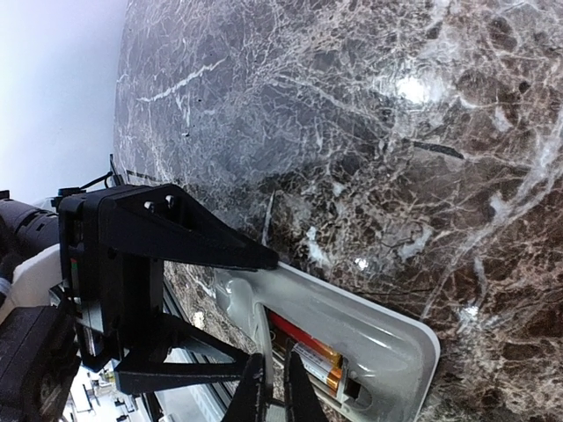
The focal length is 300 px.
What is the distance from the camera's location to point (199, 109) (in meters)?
0.209

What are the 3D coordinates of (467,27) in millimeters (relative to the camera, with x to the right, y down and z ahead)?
(56, -53, 64)

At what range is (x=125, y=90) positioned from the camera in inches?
18.36

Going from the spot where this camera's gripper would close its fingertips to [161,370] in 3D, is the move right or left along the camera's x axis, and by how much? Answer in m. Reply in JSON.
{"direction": "left", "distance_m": 0.058}

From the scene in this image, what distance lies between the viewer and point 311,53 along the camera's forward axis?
0.377 ft

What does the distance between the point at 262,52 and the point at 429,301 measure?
0.137 m

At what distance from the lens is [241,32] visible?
0.155m

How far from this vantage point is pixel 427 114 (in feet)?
0.265

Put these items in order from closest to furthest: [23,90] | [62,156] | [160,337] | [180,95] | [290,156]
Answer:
[290,156] < [160,337] < [180,95] < [23,90] < [62,156]

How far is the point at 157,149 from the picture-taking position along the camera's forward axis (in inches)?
12.06

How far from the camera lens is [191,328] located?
17.3 centimetres

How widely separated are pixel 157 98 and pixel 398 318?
1.023ft

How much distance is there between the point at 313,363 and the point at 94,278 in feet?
0.343

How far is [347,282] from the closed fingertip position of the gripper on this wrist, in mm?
43

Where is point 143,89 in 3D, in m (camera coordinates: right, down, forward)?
(-0.170, -0.161, 0.349)

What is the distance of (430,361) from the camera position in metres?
0.083

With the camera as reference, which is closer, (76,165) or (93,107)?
(93,107)

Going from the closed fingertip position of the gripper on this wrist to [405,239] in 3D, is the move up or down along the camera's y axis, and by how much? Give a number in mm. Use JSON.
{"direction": "up", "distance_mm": 43}

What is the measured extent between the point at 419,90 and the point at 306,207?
68mm

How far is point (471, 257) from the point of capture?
0.243 feet

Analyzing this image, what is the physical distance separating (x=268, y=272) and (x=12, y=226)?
0.161m

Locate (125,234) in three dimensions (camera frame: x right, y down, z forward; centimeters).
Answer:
(-6.0, 0.9, 11.3)

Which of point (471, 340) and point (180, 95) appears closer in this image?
point (471, 340)

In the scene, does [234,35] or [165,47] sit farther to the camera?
[165,47]

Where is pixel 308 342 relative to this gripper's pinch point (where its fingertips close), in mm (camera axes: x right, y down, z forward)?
(15, 6, 30)

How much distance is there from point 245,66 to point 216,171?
0.071 meters

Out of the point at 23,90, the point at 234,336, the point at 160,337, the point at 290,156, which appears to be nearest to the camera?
the point at 290,156
